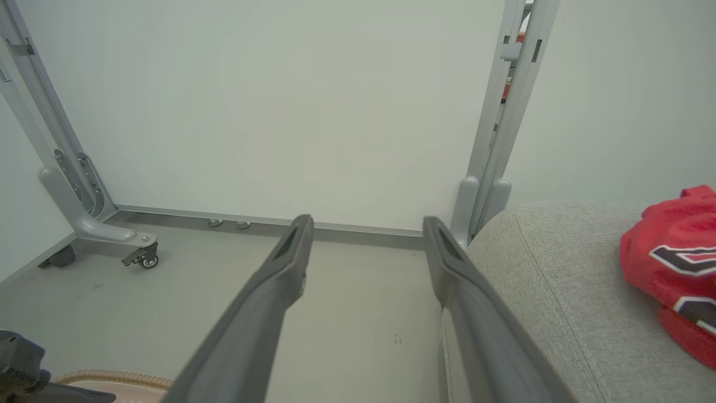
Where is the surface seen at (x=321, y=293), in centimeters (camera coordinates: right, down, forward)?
(-7.9, 19.9, 58.6)

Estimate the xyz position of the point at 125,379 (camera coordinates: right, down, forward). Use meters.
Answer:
(-0.269, 0.205, 0.299)

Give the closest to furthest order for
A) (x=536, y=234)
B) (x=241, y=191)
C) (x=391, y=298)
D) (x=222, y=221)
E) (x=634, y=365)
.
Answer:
1. (x=634, y=365)
2. (x=536, y=234)
3. (x=391, y=298)
4. (x=241, y=191)
5. (x=222, y=221)

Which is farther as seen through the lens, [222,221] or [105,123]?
[222,221]

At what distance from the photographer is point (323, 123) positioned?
1.794 feet

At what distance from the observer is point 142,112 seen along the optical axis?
0.576 m

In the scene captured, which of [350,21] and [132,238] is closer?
[350,21]

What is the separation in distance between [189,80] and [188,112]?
6.7 centimetres

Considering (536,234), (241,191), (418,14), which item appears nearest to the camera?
(536,234)

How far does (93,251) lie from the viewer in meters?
0.675

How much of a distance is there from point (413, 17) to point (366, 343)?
56.5 centimetres

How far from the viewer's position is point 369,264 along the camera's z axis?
0.659 m

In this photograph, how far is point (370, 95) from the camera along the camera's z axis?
508 mm

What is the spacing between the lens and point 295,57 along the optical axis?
0.489m

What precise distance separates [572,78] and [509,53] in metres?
0.115

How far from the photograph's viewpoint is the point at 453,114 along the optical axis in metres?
0.508

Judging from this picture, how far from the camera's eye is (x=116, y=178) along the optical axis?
0.680 meters

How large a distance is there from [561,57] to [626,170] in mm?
269

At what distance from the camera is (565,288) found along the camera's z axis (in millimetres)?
210

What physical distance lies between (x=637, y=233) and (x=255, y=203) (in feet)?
2.166

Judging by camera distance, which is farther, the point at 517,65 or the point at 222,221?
the point at 222,221

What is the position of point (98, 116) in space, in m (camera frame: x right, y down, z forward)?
(-0.587, -0.191, 0.590)

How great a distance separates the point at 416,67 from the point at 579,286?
408 mm
